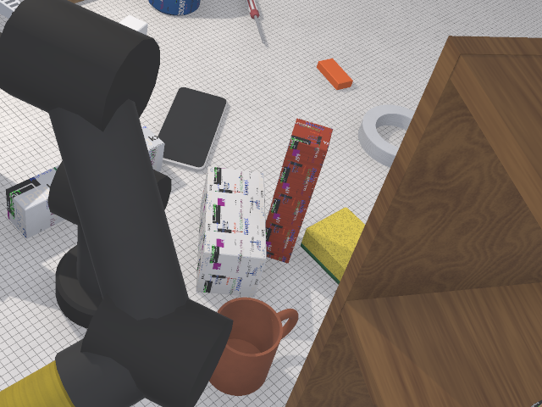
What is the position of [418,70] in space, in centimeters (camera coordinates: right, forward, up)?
(24.7, 125.8, 22.1)

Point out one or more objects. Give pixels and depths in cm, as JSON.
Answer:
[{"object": "block", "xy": [334, 74], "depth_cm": 118.0}, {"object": "mug", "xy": [250, 338], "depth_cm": 82.3}]

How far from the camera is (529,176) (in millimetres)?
361

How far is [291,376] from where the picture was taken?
2.676 ft

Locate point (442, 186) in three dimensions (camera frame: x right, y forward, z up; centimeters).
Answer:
(11.4, 50.0, 1.1)

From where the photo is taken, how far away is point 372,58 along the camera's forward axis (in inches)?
49.45

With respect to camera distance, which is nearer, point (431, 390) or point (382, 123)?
point (431, 390)

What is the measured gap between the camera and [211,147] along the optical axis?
1022 millimetres

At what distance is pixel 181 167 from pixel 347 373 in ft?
1.373

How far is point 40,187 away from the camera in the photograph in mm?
857

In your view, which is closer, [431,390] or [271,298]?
[431,390]

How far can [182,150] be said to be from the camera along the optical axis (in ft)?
3.299

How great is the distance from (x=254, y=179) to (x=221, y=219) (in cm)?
8.0

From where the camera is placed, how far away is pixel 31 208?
0.837 m

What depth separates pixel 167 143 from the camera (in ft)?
3.308

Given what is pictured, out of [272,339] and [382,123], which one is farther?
[382,123]

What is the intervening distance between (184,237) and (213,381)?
0.657 ft

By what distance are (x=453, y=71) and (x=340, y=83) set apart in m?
0.756
